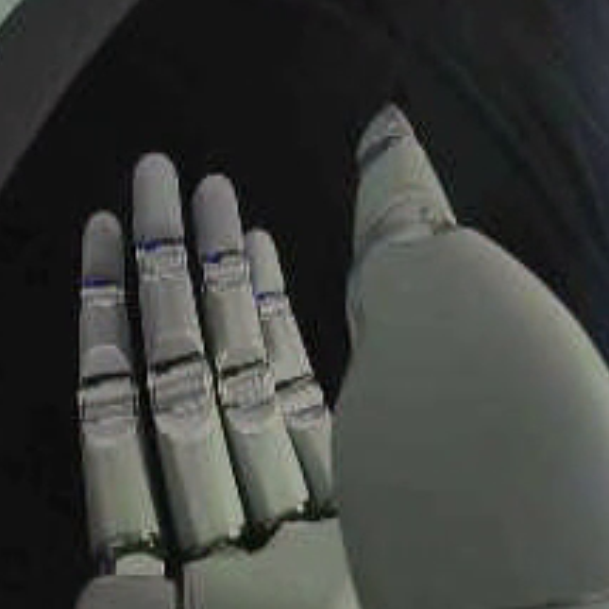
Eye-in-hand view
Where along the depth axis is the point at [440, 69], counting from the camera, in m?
Approx. 0.929 m.
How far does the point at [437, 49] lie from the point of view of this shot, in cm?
Approx. 93.4 cm.
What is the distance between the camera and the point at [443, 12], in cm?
Approx. 96.1 cm.
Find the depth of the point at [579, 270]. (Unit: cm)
Approx. 111.5 cm.
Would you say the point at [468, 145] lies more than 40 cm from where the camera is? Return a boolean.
True
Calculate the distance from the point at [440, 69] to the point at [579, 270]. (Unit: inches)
Approx. 30.2 in.
